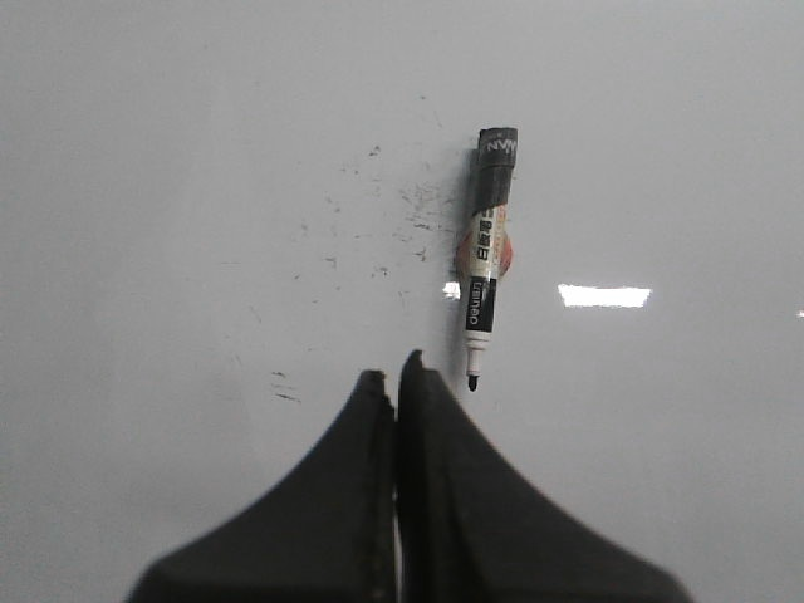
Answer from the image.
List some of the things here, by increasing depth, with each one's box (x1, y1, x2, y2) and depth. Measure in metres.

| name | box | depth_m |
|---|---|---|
| black and white marker | [465, 128, 518, 391] | 0.324 |
| small red round object | [455, 230, 514, 279] | 0.340 |

